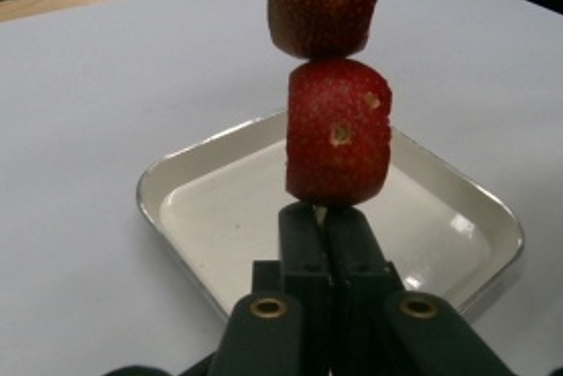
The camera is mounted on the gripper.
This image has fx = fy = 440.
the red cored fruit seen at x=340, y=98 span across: 2.1 centimeters
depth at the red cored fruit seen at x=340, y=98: 8.5 centimeters
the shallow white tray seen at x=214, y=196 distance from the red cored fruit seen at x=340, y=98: 16.0 centimeters
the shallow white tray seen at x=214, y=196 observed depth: 23.7 centimeters
